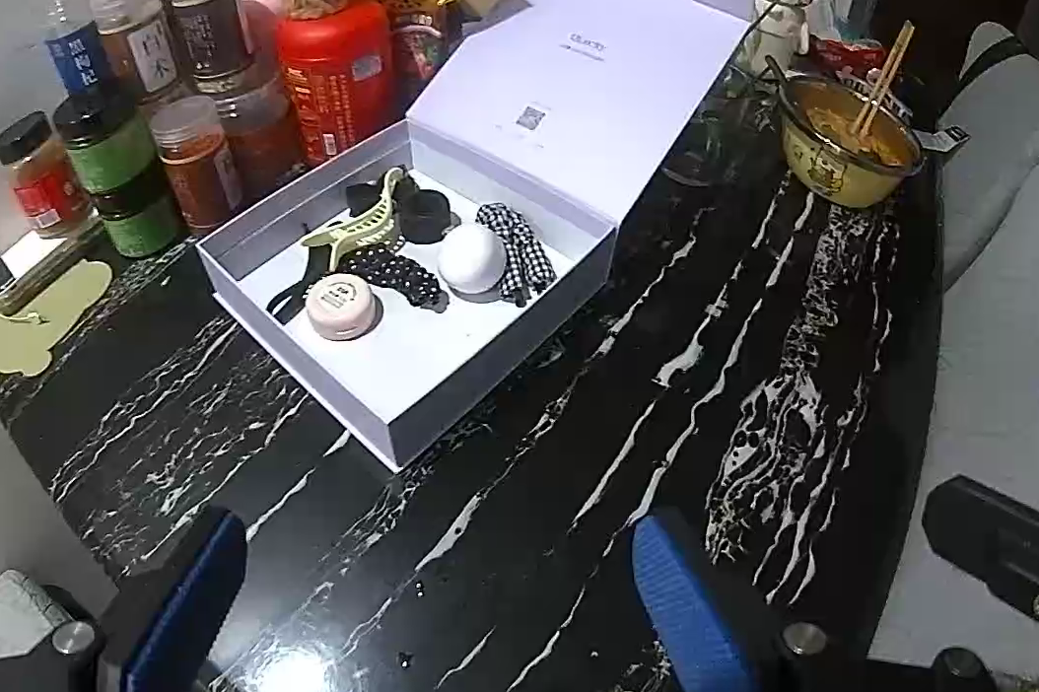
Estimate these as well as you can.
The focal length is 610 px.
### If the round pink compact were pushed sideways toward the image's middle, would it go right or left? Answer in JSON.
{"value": "right"}

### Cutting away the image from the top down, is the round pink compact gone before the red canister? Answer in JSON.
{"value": "no"}

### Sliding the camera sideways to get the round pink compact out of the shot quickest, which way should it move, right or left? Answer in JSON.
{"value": "right"}

